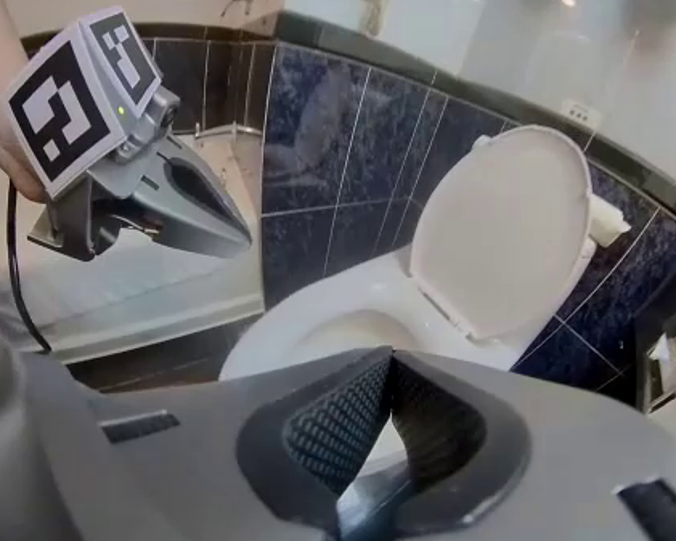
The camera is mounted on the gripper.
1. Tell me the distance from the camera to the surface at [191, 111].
93.2 centimeters
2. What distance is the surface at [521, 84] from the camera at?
40.6 centimeters
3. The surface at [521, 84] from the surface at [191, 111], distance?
130.7 centimeters
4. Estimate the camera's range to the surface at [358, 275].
58.4 centimeters
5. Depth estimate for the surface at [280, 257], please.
78.6 centimeters
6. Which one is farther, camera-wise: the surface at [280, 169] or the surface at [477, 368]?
The surface at [280, 169]
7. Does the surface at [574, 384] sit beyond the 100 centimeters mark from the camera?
No
